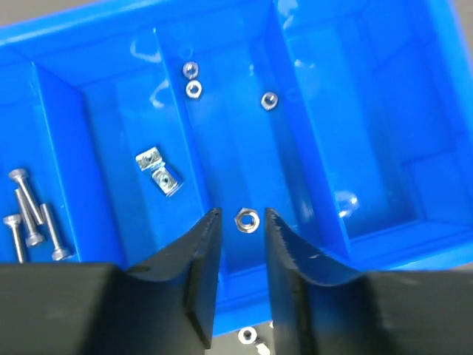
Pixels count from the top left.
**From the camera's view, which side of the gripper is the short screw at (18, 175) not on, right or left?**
Right.

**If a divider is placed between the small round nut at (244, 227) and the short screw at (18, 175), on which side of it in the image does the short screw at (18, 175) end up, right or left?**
Left.

